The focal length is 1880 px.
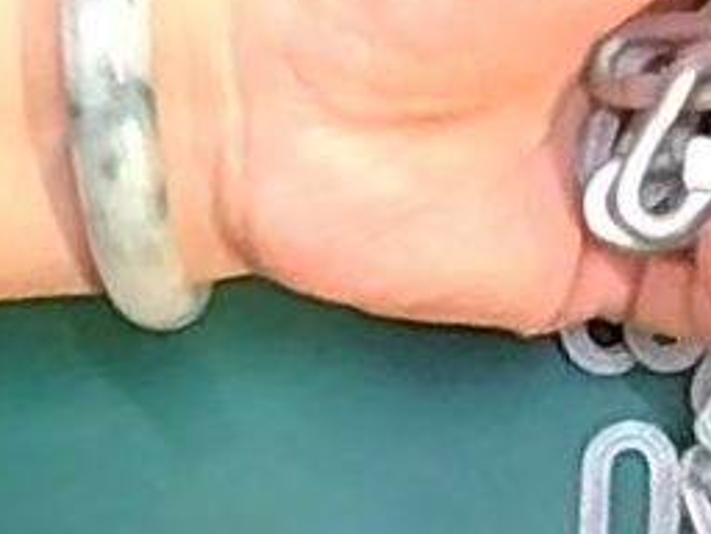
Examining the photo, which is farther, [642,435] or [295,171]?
[642,435]

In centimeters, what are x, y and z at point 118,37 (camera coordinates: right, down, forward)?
(-2.8, -2.7, 22.2)

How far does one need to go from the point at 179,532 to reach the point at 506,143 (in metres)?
0.08

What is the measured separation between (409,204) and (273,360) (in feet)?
0.19

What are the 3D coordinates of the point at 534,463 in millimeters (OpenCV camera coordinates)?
(27, 29, 281)

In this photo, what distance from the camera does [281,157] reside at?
23.0 cm

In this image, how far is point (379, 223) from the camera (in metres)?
0.23

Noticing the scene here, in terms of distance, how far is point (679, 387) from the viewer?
285 mm

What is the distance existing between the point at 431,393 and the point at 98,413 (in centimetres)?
5.1

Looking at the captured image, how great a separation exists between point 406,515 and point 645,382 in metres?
0.04

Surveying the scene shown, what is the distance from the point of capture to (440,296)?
0.25m

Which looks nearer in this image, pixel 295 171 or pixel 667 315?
pixel 295 171

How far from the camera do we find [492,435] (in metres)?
0.28

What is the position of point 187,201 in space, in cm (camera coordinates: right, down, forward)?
(-2.1, -0.8, 23.8)

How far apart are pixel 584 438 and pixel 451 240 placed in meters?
0.06

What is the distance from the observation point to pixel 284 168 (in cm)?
23.0

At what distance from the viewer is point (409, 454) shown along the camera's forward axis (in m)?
0.28

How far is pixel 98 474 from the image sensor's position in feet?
0.92

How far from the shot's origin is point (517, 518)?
0.28m

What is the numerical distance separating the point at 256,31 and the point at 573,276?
0.06 meters
